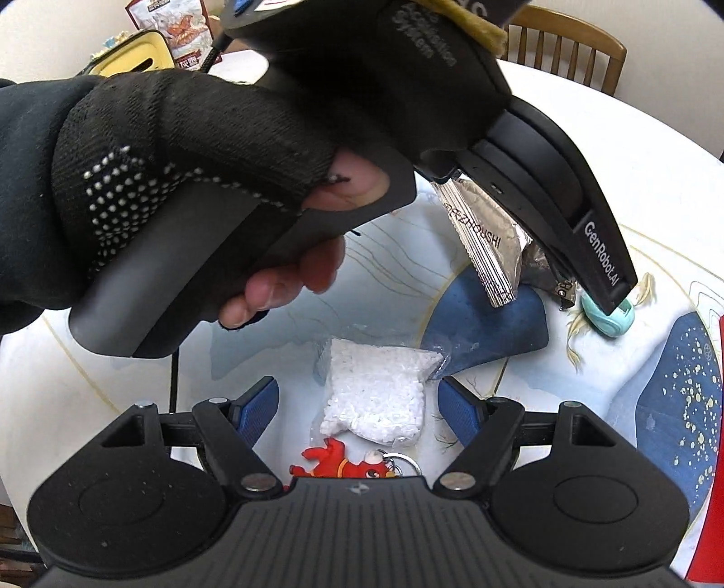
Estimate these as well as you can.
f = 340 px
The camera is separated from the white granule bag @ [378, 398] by 15.9 cm.
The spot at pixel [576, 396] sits 15.7 cm from the camera.
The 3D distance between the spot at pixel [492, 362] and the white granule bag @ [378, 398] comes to 6.8 cm.
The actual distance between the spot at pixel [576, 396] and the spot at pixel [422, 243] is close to 13.9 cm.
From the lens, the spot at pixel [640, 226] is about 20.8 cm away.
